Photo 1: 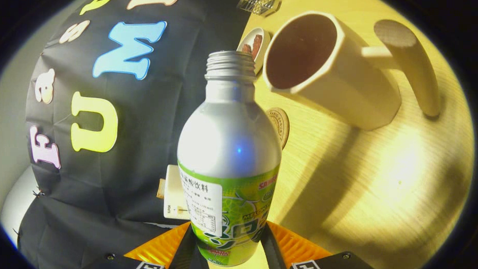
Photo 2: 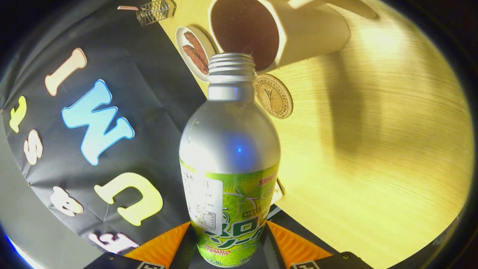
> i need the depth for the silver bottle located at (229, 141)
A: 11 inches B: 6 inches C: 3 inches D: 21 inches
C
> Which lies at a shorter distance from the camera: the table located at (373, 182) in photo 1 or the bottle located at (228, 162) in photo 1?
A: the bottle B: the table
A
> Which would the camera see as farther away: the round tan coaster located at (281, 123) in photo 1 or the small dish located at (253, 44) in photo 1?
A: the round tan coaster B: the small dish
B
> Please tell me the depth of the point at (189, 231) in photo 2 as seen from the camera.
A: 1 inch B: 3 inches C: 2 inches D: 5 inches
D
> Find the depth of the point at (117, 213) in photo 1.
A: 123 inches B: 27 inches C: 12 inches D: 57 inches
B
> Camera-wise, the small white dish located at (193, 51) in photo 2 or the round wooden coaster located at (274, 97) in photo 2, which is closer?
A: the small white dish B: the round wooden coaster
B
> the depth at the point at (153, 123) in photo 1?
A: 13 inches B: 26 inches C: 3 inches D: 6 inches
B
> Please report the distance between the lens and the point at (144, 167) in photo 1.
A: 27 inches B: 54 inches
A
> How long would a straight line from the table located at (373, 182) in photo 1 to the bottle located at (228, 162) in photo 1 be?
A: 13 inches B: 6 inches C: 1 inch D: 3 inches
B
